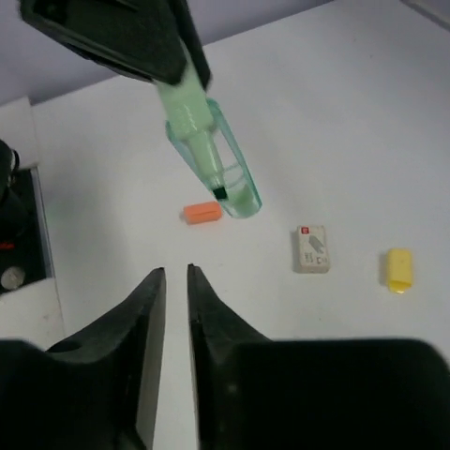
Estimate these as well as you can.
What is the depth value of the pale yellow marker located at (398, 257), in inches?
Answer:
15.1 inches
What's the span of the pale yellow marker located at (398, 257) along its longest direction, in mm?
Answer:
46 millimeters
